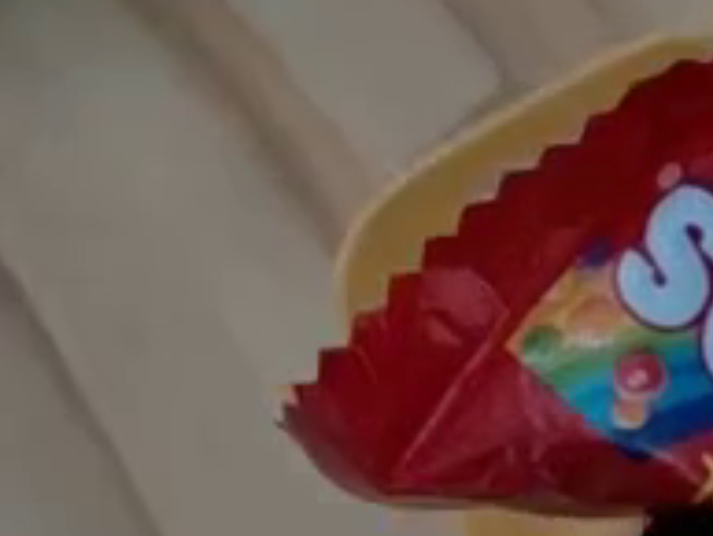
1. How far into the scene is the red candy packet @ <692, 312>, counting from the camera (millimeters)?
about 89 mm
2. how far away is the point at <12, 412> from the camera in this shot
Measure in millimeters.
about 328 mm
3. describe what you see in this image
A shiny red packet with a rainbow design and pale lettering lies on a yellow dish-like object, over a pale surface with darker diagonal bands.
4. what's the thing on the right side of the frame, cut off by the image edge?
a shiny red candy wrapper
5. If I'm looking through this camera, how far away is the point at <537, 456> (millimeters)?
about 88 mm
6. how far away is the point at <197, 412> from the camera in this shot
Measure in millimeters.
about 306 mm
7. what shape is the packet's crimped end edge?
It's a zigzag, sawtooth edge.
